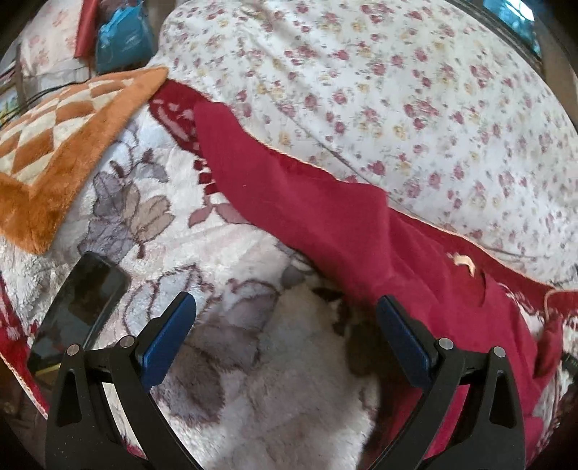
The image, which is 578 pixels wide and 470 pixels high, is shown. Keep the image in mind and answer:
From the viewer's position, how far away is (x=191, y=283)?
0.172m

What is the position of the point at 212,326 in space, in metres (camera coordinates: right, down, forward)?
(-0.052, 0.063, 0.142)

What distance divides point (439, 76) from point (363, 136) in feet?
0.726

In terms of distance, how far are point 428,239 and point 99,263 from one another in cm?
39.5

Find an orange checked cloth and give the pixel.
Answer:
(61, 145)

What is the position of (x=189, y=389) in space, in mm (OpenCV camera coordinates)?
(-60, 94, 104)

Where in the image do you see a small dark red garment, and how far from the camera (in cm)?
(325, 224), 20.4 cm

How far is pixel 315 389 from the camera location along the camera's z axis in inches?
5.05

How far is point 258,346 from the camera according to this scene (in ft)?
0.471

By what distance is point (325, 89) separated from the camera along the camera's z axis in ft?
1.084

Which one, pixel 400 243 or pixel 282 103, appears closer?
pixel 400 243

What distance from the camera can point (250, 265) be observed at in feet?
0.598

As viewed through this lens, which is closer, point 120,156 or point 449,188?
point 120,156

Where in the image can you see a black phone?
(80, 300)

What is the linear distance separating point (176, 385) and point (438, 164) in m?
0.460

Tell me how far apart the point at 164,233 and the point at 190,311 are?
0.453ft

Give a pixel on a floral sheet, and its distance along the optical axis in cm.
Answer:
(397, 90), 30.5 cm

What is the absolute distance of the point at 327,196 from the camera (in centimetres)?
24.8

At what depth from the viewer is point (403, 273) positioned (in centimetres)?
18.4

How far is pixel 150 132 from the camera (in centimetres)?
23.4

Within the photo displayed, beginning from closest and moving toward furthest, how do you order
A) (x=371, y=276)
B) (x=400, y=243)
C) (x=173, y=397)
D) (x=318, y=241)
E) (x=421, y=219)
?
1. (x=173, y=397)
2. (x=371, y=276)
3. (x=318, y=241)
4. (x=400, y=243)
5. (x=421, y=219)
